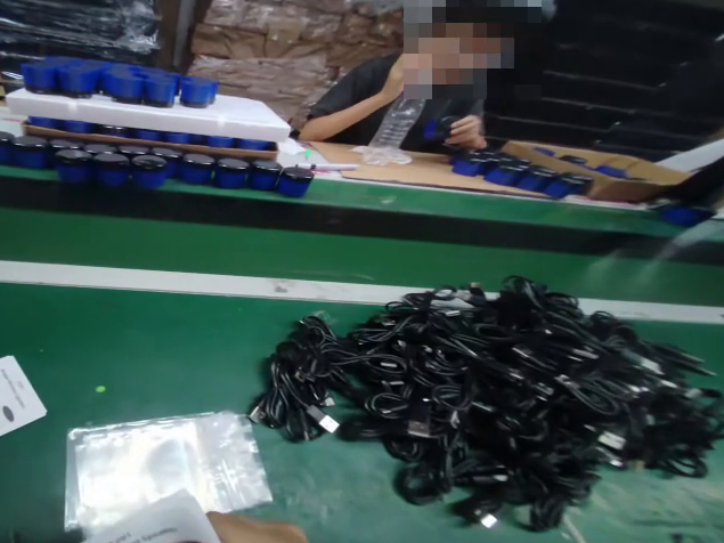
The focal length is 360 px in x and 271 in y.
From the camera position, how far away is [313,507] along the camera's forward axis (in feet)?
0.847

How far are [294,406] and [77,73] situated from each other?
76.3 cm

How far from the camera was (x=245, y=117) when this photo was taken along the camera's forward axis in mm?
666

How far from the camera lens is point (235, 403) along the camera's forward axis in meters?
0.286

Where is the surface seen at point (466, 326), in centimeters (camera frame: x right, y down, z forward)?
(9.4, 7.2, 44.2)

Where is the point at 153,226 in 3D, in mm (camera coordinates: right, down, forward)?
(-400, -125, 645)

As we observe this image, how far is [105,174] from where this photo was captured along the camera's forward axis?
489 mm

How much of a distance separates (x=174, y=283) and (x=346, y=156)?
753mm

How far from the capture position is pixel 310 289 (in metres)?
0.453

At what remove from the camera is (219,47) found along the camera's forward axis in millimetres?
2378

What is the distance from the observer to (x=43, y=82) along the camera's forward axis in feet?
1.473

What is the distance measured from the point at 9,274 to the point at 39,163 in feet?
1.317

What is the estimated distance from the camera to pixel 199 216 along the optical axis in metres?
0.710

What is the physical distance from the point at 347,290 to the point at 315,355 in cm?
15.8

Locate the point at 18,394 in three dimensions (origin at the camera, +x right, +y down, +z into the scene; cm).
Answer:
(-24.5, 12.8, 19.5)

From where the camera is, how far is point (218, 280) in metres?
0.392
